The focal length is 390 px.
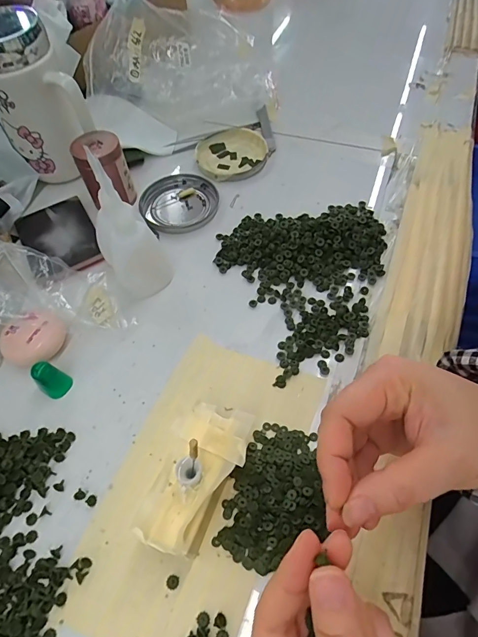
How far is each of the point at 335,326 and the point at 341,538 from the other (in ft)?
0.563

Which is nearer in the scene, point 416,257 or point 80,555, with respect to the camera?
point 80,555

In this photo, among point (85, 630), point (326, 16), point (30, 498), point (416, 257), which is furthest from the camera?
point (326, 16)

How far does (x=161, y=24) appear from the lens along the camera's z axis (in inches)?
18.35

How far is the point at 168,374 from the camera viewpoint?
1.001 ft

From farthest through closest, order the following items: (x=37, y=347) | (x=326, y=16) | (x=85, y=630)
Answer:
(x=326, y=16) > (x=37, y=347) > (x=85, y=630)

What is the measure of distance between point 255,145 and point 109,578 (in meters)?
0.427

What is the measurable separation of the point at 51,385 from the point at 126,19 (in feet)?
1.395

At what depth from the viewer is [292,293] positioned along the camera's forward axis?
1.107 ft

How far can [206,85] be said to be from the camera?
483 mm

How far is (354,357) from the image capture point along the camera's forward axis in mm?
304

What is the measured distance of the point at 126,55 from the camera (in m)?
0.449

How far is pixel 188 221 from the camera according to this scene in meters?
0.394

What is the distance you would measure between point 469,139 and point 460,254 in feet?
0.595

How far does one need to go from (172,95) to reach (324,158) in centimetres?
19.1

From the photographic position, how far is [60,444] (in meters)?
0.275

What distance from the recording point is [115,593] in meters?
0.228

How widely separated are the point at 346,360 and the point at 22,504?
246 millimetres

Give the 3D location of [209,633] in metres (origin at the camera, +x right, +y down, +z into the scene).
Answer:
(-0.016, 0.175, 0.215)

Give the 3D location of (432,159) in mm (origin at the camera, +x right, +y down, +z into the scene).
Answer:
(206, -169, 420)

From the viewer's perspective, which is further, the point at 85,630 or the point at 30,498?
the point at 30,498

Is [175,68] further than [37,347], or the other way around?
[175,68]

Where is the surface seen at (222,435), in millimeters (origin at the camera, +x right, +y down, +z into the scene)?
(-10, 73, 242)
